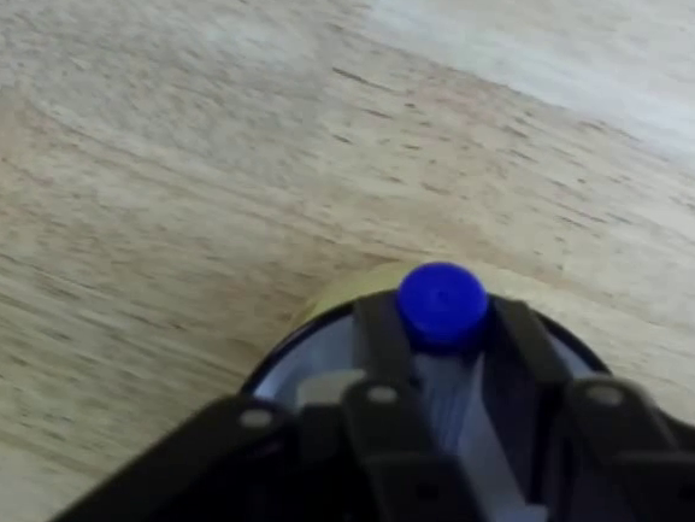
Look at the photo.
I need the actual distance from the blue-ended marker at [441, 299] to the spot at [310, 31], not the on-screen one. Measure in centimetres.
13.1

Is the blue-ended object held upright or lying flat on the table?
It is held roughly upright, with its blue end facing the camera.

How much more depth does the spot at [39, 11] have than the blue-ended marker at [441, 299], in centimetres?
10.1

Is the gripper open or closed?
Closed around an object

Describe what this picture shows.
A dark gripper holds a blue-ended object over a round, dark-rimmed container on a light wooden surface.

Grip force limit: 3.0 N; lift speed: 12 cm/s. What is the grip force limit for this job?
3.0 N

